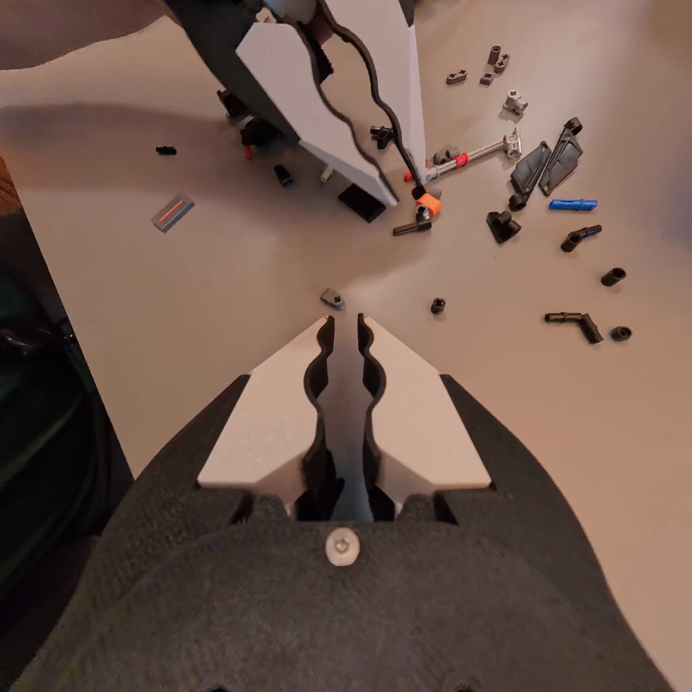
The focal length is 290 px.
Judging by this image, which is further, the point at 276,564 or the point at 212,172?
the point at 212,172

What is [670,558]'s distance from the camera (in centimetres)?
12.4

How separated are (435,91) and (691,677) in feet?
1.151

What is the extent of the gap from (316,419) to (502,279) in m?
0.150

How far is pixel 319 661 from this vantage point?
3.8 centimetres

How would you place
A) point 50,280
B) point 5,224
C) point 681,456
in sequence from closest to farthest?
point 681,456 < point 50,280 < point 5,224

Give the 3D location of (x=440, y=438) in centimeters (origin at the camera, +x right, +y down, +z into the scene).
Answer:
(2.4, 2.3, 7.3)

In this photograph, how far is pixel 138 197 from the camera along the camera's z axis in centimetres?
23.7

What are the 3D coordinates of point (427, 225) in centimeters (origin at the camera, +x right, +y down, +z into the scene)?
(5.2, -7.7, 18.5)

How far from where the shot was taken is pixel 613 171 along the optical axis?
183mm

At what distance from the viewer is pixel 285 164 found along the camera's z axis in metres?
0.225

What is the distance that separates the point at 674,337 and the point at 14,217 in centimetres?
60.3

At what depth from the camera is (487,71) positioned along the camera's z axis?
223 mm

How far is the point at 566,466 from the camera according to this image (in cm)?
14.0

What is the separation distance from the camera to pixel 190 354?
188mm

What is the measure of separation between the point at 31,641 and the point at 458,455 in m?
0.320

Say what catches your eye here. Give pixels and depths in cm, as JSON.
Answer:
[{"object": "pale table", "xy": [224, 284], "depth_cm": 20.0}, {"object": "black bush", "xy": [437, 305], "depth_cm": 17.0}]

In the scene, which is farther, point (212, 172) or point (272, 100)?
point (212, 172)
